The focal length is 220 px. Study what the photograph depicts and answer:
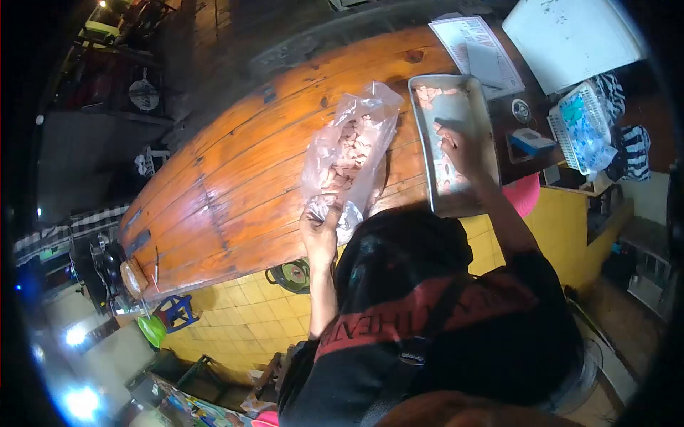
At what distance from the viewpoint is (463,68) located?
46.5 cm

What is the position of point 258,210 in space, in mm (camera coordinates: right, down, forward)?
(-280, -13, 640)

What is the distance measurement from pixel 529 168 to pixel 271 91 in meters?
0.812

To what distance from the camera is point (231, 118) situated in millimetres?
595

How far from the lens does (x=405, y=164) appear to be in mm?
559

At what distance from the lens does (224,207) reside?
0.653m

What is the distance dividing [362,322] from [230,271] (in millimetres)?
639

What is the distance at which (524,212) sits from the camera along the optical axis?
0.899m

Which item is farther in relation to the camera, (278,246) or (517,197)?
(517,197)

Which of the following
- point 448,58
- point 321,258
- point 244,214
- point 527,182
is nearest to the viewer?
point 321,258

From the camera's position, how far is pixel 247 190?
0.632 metres

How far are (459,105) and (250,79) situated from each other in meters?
1.794

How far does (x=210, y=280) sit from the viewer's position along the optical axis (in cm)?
71.3

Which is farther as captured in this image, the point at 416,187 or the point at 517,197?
the point at 517,197

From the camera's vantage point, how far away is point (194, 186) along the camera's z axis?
65.2 centimetres

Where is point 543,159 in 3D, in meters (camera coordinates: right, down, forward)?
(0.574, -0.163, 0.444)

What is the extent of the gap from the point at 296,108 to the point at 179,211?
61.8cm

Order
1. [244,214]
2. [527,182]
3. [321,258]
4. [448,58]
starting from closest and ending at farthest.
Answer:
[321,258], [448,58], [244,214], [527,182]

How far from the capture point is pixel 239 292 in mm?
1613

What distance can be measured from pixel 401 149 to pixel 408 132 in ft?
0.167

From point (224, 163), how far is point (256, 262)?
34.4cm

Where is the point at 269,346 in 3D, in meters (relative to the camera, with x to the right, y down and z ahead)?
(-0.728, 1.204, 1.646)
